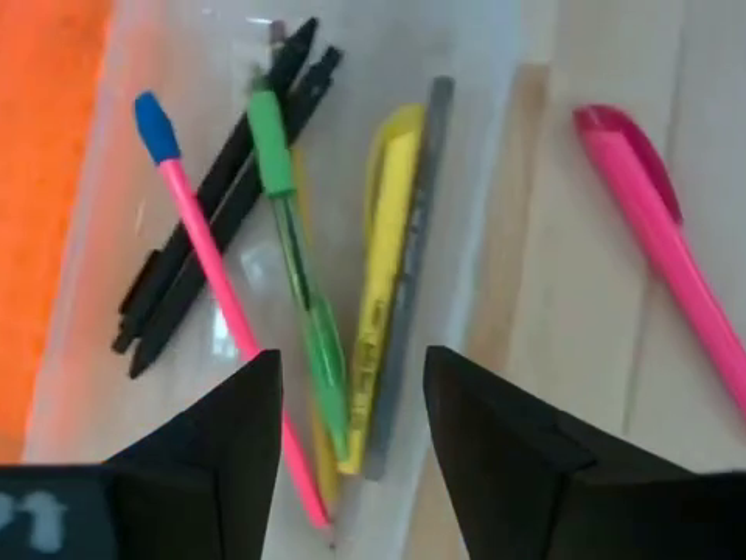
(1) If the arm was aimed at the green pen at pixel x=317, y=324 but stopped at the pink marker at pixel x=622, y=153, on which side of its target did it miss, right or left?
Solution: right
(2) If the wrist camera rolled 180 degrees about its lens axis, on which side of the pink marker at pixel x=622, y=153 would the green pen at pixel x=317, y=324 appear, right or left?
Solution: right
